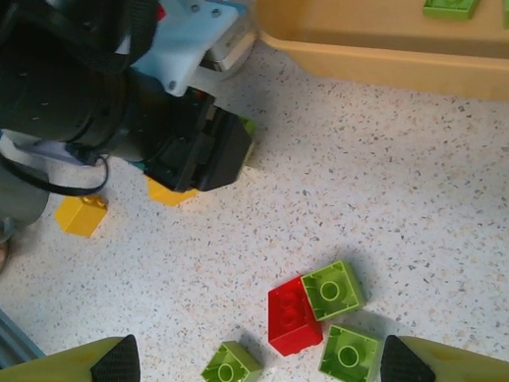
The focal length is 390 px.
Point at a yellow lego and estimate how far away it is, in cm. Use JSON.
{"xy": [79, 214], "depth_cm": 39.8}
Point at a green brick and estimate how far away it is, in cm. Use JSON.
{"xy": [231, 371], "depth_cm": 27.7}
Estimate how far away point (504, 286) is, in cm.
22.5
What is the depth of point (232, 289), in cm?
31.8
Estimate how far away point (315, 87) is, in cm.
32.2
